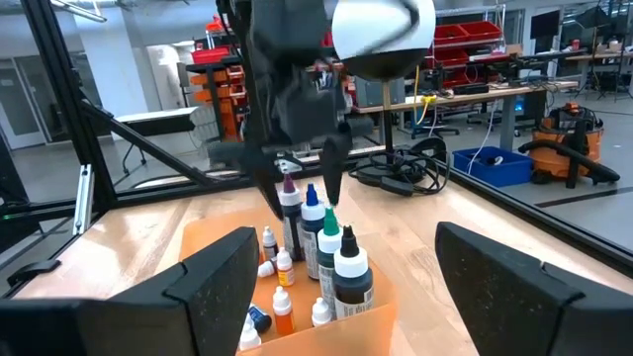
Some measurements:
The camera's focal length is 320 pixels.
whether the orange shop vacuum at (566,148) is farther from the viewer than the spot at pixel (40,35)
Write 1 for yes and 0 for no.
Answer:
1
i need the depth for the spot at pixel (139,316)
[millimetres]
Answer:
46 millimetres.
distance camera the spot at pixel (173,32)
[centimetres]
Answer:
Approximately 434.4 centimetres.
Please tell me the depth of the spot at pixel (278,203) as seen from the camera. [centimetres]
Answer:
35.0 centimetres, roughly.
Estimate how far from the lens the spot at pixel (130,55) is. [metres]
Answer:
4.373 metres.
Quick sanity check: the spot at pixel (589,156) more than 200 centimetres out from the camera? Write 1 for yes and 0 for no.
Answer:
1
